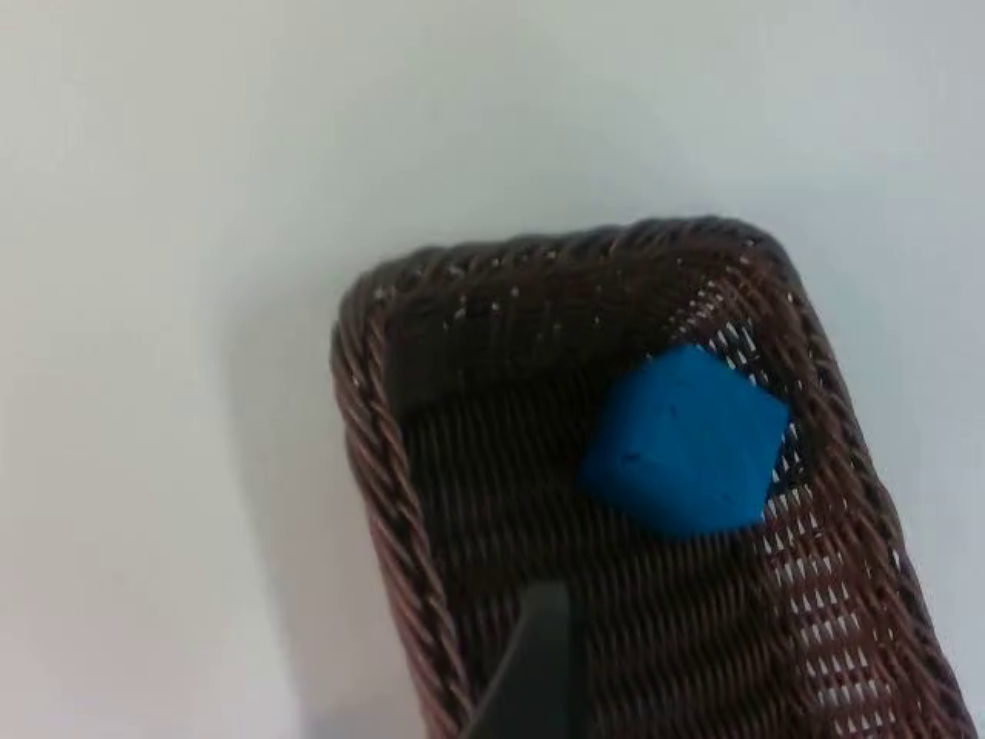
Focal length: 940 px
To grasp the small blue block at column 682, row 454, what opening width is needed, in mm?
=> 67 millimeters
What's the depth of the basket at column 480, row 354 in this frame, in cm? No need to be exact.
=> 35 centimeters
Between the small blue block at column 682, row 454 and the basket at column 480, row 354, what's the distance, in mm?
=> 83 millimeters
